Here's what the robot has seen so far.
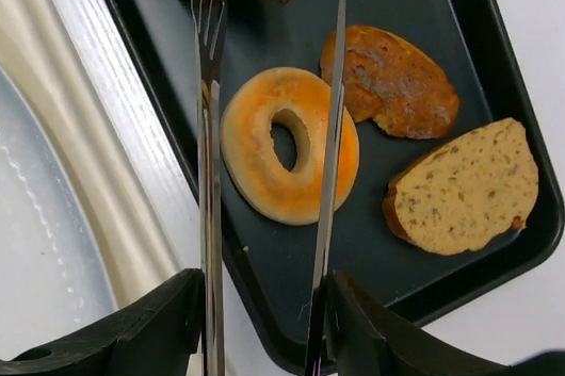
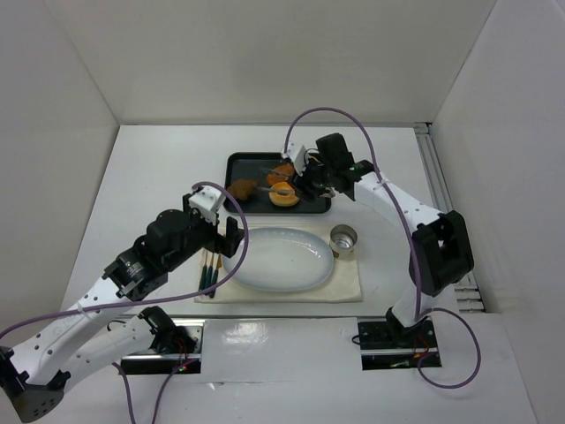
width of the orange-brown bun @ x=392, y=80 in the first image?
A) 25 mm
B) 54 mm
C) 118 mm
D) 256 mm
B) 54 mm
